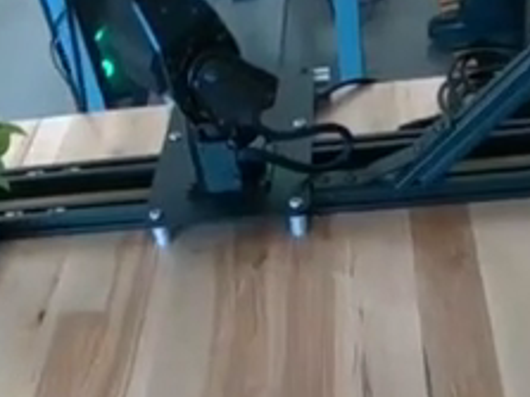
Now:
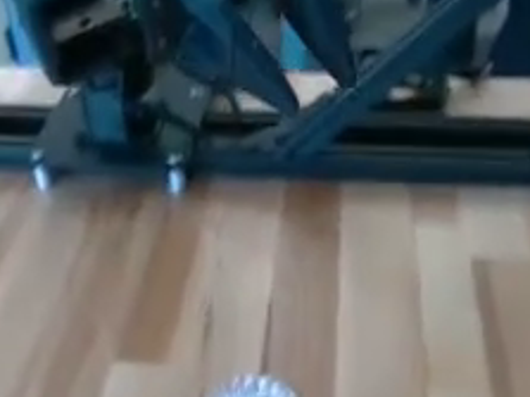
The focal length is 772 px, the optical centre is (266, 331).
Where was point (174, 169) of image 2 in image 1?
[296, 214]
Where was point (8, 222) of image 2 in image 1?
[137, 287]
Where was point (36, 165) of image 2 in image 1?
[155, 225]
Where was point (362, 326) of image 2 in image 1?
[525, 368]
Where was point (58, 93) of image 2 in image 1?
[159, 139]
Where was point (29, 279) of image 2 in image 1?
[173, 350]
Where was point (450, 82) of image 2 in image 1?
out of view
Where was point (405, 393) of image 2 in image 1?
out of view
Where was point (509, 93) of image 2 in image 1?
out of view
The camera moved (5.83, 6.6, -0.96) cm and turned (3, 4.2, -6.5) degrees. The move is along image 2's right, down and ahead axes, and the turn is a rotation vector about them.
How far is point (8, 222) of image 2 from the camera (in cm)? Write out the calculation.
Same point in image 1: (137, 287)
Lens distortion: small
Corrected for the turn = (137, 287) rotated by (-3, -4.2, 6.5) degrees = (82, 309)
Disparity in y = 309 - 222 = 87 px
Pixels from centre = 309 - 331 = -22 px
Depth = (focal length * move down - pixels from centre * move ahead) / disparity = (772 * 6.6 - (-22) * (-0.96)) / 87 = (5095.2 - 21.12) / 87 = 5074.08 / 87 = 58.3 cm
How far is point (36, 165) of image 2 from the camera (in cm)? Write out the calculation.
Same point in image 1: (155, 225)
Lens distortion: small
Corrected for the turn = (155, 225) rotated by (-3, -4.2, 6.5) degrees = (108, 250)
Disparity in y = 250 - 165 = 85 px
Pixels from centre = 250 - 331 = -81 px
Depth = (focal length * move down - pixels from centre * move ahead) / disparity = (772 * 6.6 - (-81) * (-0.96)) / 85 = (5095.2 - 77.76) / 85 = 5017.44 / 85 = 59.0 cm
